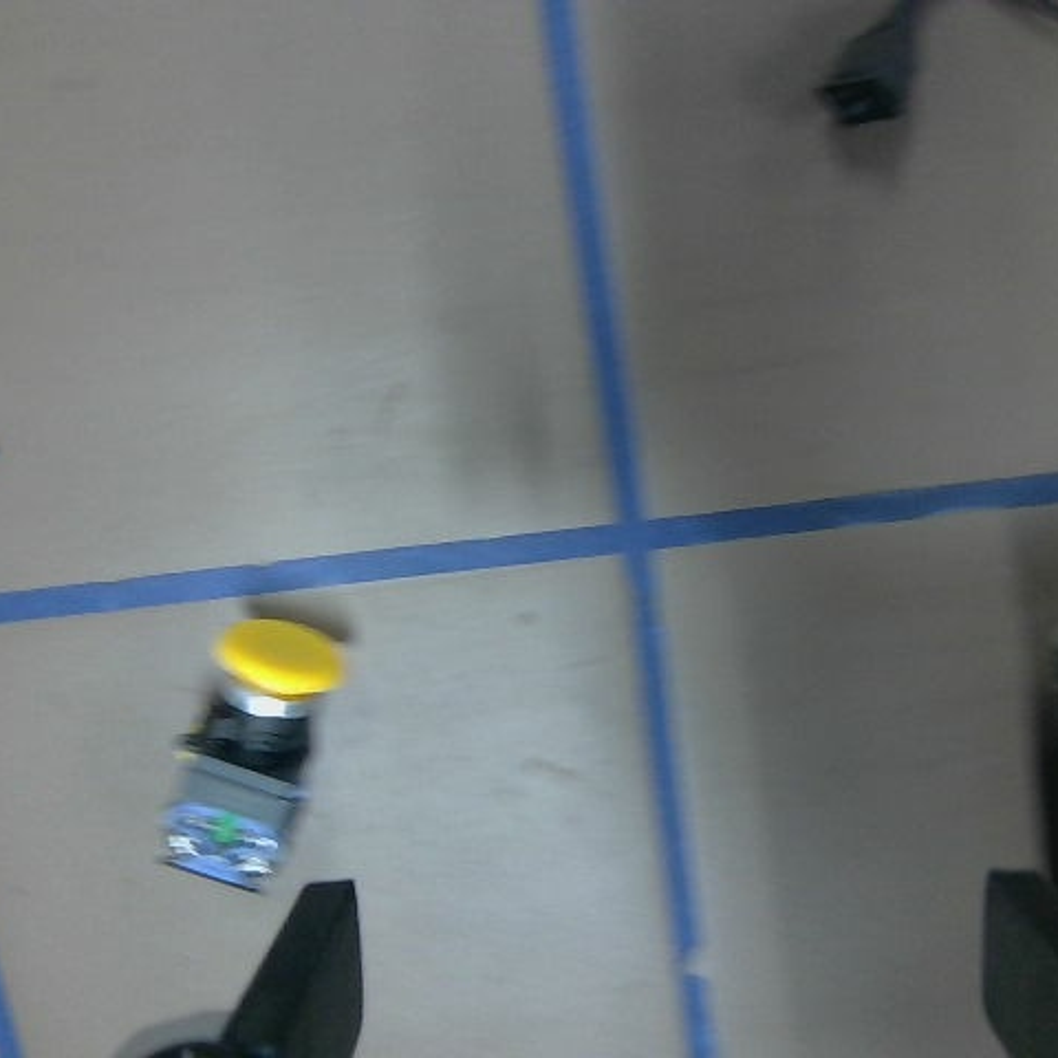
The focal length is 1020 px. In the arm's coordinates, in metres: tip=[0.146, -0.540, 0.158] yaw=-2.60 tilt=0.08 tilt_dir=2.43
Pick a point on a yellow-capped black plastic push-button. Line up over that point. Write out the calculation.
Yellow-capped black plastic push-button: pixel (252, 752)
Going straight down, the gripper lands at: (607, 612)
Error right in the picture ~ -0.115 m
Error up in the picture ~ -0.043 m
Picture right, in the arm's axes = (cos(yaw), sin(yaw)) = (cos(-2.60), sin(-2.60)) = (-0.857, -0.516)
Picture up, in the arm's axes = (-sin(yaw), cos(yaw)) = (0.516, -0.857)
Move = error right * picture right + error up * picture up = -0.115 * (-0.857, -0.516) + (-0.043) * (0.516, -0.857) = (0.076, 0.096) m
Target = tip + move = (0.146, -0.540) + (0.076, 0.096) = (0.222, -0.444) m
Length of the move = sqrt(0.076**2 + 0.096**2) = 0.122 m
Lined up to begin with (within 0.02 m)? 0.122 >= 0.02, so no
